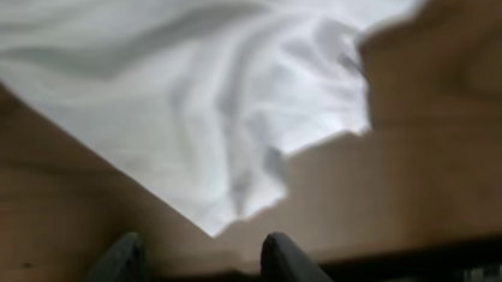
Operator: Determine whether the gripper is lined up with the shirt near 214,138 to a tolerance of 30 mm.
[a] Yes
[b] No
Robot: b
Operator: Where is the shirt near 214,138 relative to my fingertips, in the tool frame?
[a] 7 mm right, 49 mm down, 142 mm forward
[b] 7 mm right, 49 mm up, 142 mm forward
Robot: a
